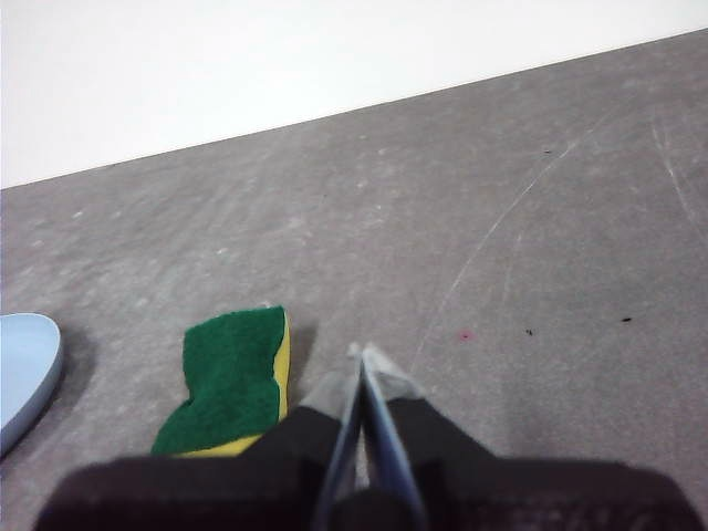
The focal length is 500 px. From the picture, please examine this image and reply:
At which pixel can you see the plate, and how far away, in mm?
(23, 371), 388 mm

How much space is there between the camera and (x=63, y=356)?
401 mm

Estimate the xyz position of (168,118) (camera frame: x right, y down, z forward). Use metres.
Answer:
(-0.306, -0.229, 0.790)

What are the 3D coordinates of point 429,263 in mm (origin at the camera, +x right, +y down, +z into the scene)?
(51, 0, 379)

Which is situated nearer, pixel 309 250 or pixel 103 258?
pixel 309 250

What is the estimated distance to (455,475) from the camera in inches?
2.19

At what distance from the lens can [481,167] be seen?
489 millimetres

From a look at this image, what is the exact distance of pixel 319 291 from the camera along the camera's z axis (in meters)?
0.385

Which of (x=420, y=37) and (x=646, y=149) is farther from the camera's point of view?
(x=420, y=37)

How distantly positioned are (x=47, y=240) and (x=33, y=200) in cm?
21.5

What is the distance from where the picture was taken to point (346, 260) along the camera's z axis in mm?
412

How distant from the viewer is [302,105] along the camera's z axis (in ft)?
2.485

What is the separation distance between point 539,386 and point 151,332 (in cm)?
29.5

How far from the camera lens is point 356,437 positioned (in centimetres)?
11.8

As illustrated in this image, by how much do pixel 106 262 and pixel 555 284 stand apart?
0.444 m

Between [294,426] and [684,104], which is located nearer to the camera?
[294,426]

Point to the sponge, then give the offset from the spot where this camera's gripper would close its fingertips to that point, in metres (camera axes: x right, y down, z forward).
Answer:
(233, 382), offset (-0.071, 0.039, 0.141)

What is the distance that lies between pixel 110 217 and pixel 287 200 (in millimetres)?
256

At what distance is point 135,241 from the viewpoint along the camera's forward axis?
1.825 ft
